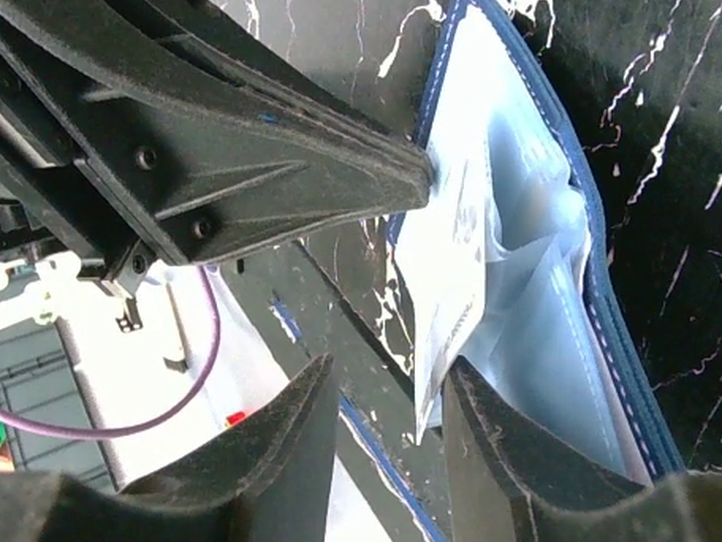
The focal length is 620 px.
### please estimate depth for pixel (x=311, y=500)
about 0.099 metres

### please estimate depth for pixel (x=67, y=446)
about 2.438 metres

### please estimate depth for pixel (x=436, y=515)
about 0.295 metres

